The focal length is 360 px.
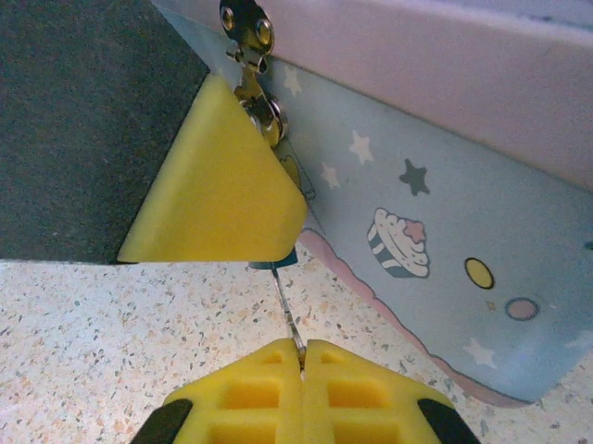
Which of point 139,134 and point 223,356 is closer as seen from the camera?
point 139,134

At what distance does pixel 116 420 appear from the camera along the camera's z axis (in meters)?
0.149

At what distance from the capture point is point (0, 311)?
0.211 metres

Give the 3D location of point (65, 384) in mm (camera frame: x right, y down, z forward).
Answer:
(-108, 74, 167)

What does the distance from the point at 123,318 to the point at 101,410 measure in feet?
0.136

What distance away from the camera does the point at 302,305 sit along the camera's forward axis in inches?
6.00

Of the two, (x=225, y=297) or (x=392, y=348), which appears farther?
(x=225, y=297)

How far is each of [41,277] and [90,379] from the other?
89 millimetres

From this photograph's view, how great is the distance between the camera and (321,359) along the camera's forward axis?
3.18 inches

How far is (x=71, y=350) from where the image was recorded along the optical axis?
0.583ft

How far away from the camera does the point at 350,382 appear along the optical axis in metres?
0.072

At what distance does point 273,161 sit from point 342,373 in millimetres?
45

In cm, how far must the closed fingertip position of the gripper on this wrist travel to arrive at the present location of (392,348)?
5.2

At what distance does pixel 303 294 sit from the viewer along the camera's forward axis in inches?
6.10

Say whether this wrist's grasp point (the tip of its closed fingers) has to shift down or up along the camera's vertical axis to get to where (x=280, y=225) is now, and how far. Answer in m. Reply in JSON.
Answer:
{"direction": "up", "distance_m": 0.035}

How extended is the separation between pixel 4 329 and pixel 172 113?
219mm

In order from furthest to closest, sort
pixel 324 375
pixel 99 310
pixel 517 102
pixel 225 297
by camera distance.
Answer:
pixel 99 310
pixel 225 297
pixel 324 375
pixel 517 102

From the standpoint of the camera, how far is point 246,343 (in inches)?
5.92

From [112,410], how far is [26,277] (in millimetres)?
122

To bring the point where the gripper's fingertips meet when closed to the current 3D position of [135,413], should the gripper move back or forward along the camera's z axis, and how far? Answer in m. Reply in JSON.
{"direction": "forward", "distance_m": 0.055}

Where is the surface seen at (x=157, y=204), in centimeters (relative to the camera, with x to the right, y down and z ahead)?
(-2.2, -0.3, 5.6)

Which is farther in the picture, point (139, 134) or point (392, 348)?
point (392, 348)

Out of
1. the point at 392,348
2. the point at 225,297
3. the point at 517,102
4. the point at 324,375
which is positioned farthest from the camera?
the point at 225,297

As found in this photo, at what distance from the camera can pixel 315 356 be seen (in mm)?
81

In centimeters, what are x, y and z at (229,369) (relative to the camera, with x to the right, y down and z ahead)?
(-1.4, 3.0, 7.5)

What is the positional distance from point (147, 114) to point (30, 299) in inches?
8.39

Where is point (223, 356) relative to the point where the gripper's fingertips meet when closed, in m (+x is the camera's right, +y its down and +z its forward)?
(-0.032, 0.020, 0.057)
